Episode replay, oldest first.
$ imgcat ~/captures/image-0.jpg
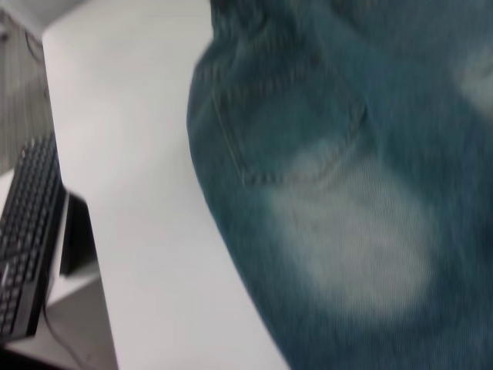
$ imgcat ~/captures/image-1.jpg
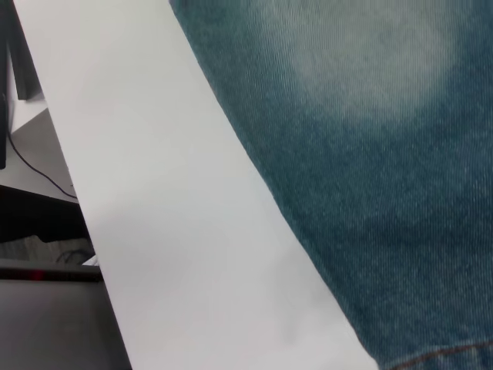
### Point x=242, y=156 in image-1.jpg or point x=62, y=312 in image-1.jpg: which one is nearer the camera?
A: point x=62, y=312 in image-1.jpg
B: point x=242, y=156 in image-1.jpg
B

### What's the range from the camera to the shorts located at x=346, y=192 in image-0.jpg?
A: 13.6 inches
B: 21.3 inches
A

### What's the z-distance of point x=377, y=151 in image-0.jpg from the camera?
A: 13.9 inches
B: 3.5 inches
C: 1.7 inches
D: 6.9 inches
A

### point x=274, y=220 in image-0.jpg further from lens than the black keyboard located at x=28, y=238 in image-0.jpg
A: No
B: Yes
A

